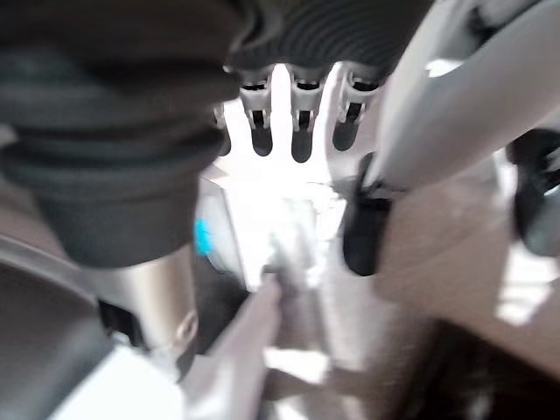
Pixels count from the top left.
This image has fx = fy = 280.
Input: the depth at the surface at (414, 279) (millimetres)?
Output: Roughly 528 millimetres
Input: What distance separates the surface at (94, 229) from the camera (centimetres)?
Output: Roughly 6.0 centimetres
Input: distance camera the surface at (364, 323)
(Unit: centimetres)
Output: Roughly 54.9 centimetres
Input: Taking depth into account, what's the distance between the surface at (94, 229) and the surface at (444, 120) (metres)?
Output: Roughly 0.192 metres
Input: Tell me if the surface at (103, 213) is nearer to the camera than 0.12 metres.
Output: Yep
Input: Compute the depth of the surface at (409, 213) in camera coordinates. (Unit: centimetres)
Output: Roughly 51.2 centimetres
